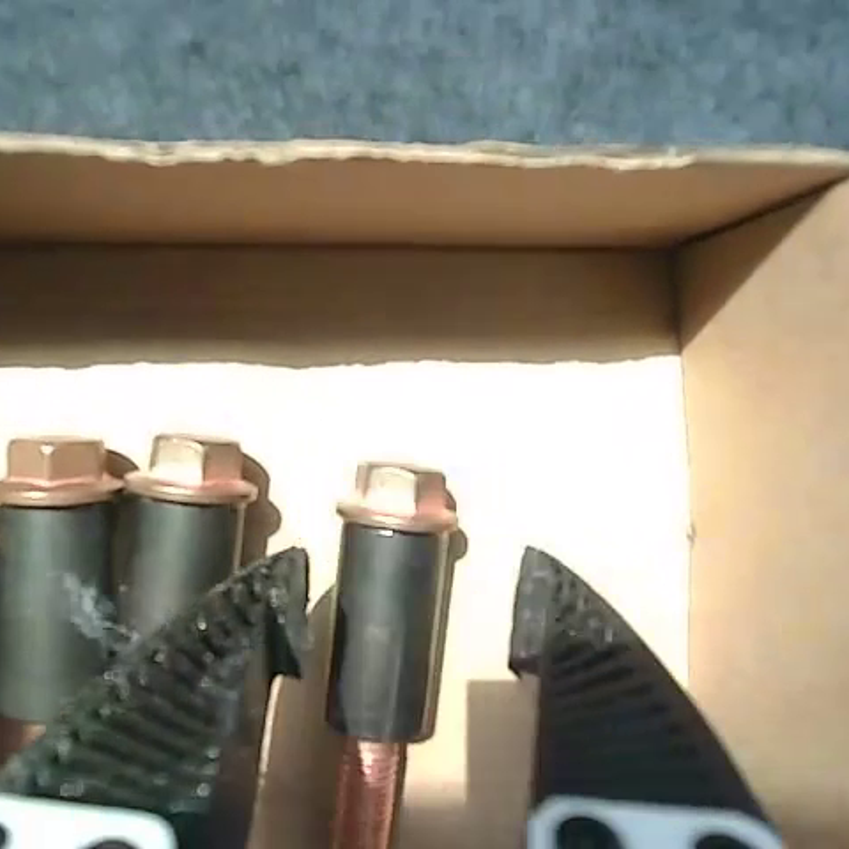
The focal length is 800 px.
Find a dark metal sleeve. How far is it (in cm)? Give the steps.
Location: (390, 593)
Edge pixels: (376, 740), (398, 533)
Size in pixels = sqrt((398 - 376)**2 + (740 - 533)**2) = 208 px
Real size ~ 3.1 cm
Distance from the camera = focal length * real size / size in pixels = 800 * 3.1 / 208 = 11.9 cm
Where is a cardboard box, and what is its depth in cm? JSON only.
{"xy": [646, 352], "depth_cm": 14.5}
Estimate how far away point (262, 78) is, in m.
0.141
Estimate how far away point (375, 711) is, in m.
0.119
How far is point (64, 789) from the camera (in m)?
0.077
